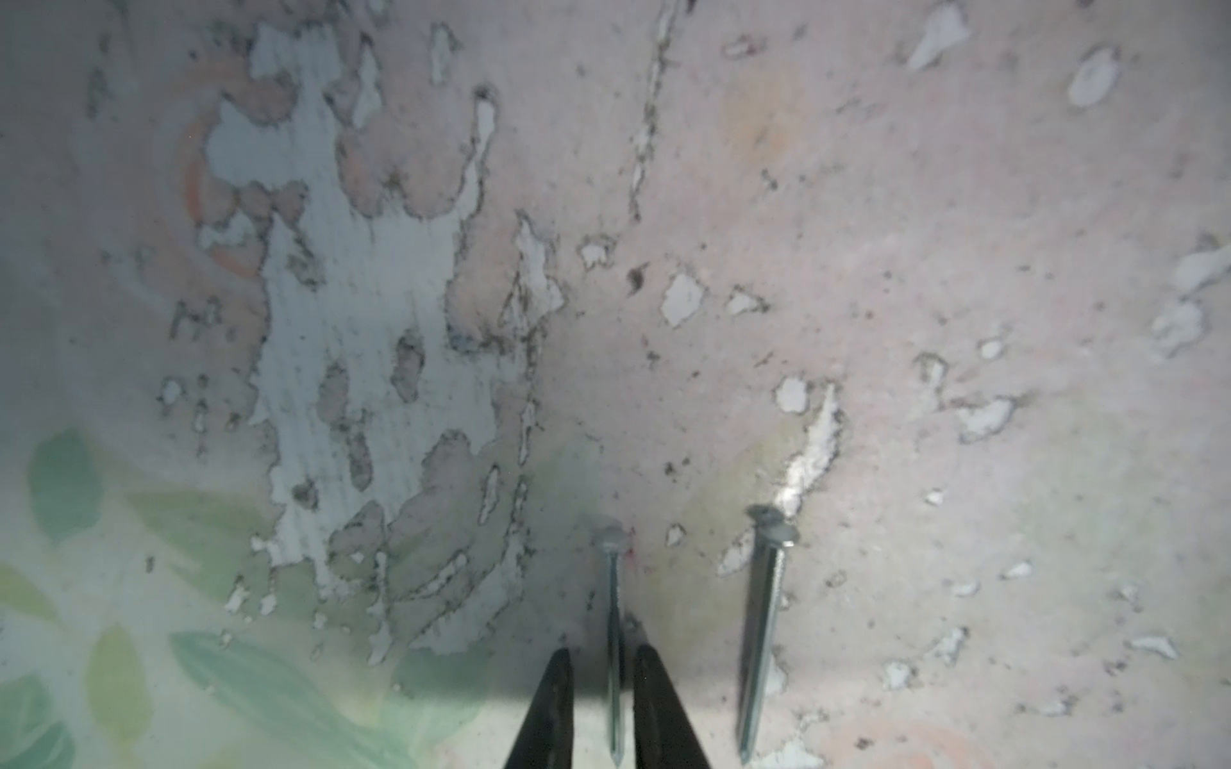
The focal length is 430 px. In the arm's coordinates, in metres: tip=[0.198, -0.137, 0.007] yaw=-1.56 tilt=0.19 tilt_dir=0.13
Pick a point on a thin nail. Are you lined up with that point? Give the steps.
Thin nail: pixel (613, 632)
Going straight down, the gripper lands at: (601, 656)
Offset right in the picture ≈ 0.003 m
Offset up in the picture ≈ 0.007 m
Picture right, in the arm's axes = (cos(yaw), sin(yaw)) = (cos(-1.56), sin(-1.56)) = (0.011, -1.000)
Picture up, in the arm's axes = (-sin(yaw), cos(yaw)) = (1.000, 0.011)
Move = offset right · picture right + offset up · picture up = 0.003 · (0.011, -1.000) + 0.007 · (1.000, 0.011) = (0.007, -0.003) m
Goal = tip + move = (0.198, -0.137) + (0.007, -0.003) = (0.205, -0.140) m
Distance to move = √(0.007² + (-0.003)²) = 0.008 m
Lined up (within 0.02 m)? 0.008 < 0.02, so yes
